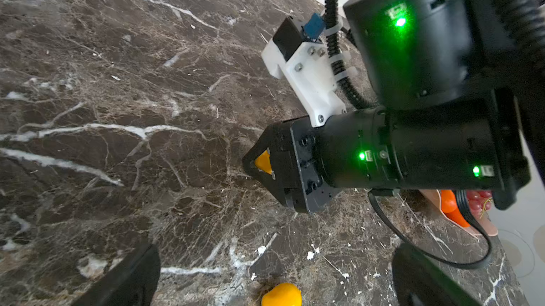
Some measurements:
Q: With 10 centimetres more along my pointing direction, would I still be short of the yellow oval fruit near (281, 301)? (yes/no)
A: no
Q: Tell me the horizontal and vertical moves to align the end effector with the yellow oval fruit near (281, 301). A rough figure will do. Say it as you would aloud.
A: right one centimetre, down fourteen centimetres
